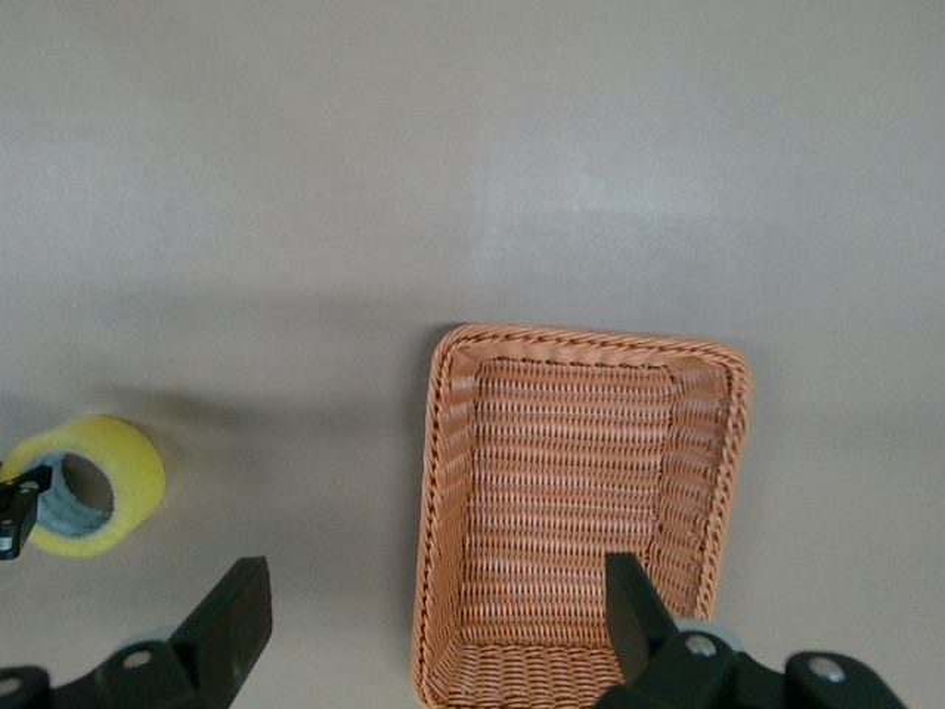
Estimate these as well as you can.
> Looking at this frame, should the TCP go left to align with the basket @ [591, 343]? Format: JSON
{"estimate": false}
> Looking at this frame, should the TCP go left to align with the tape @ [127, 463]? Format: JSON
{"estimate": true}
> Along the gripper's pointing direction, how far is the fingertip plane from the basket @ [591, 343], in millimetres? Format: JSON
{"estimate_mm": 267}
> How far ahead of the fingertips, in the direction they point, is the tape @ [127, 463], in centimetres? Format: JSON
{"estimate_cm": 29}
